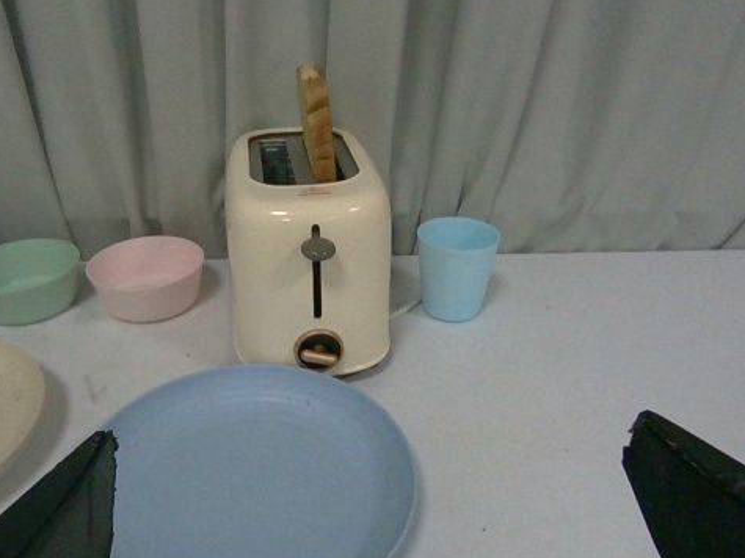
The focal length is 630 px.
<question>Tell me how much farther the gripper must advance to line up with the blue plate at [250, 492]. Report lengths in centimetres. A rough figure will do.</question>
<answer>22 centimetres.</answer>
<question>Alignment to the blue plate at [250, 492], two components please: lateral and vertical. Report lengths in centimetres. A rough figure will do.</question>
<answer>Left by 4 centimetres, down by 26 centimetres.</answer>
